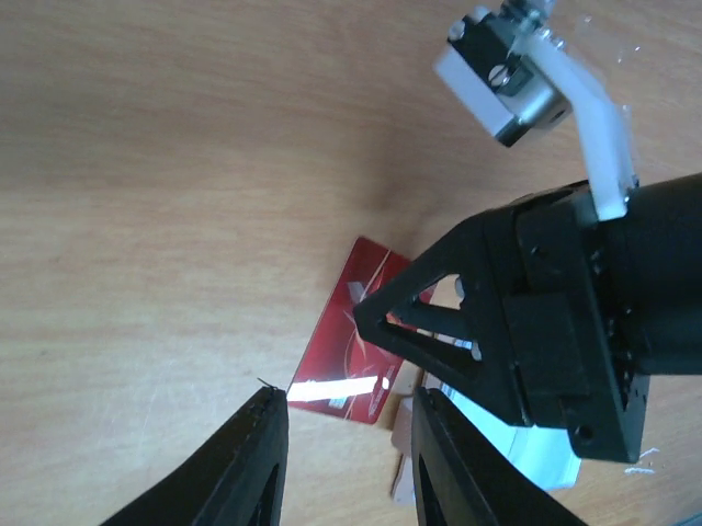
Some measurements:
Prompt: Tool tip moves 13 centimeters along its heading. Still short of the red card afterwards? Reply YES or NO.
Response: NO

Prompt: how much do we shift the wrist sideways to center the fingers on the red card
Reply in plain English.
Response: Maybe 0.3 centimeters to the left.

